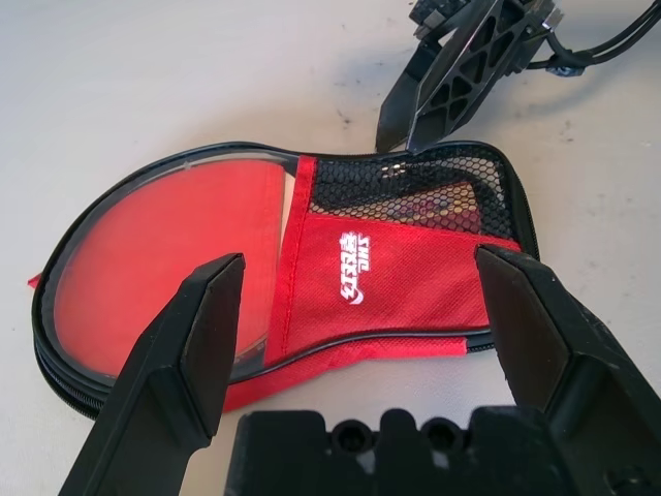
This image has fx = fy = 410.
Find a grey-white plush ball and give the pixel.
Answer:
I don't see the grey-white plush ball anywhere in the frame.
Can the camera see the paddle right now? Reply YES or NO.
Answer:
YES
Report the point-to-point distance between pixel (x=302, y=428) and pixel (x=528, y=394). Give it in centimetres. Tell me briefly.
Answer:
Roughly 5.3 centimetres in a straight line.
